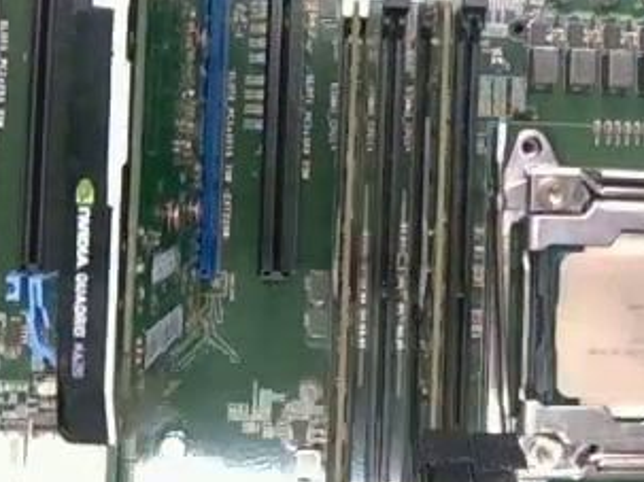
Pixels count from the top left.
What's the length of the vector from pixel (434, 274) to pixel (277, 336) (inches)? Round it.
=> 2 inches.
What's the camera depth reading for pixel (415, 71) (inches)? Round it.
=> 9 inches.
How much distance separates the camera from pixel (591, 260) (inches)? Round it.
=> 9 inches.
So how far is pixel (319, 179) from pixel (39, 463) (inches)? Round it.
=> 4 inches.
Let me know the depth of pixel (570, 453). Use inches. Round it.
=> 9 inches.
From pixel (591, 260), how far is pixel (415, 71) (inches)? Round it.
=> 3 inches.
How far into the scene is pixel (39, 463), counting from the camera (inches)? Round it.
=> 9 inches.
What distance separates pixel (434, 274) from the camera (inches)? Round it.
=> 9 inches.
